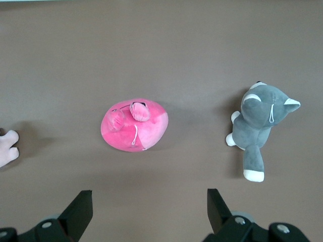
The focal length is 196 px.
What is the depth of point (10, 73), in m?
0.63
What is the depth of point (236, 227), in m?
0.10
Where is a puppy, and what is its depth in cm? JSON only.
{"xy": [8, 147], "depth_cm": 59.3}
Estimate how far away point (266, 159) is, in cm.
62.7
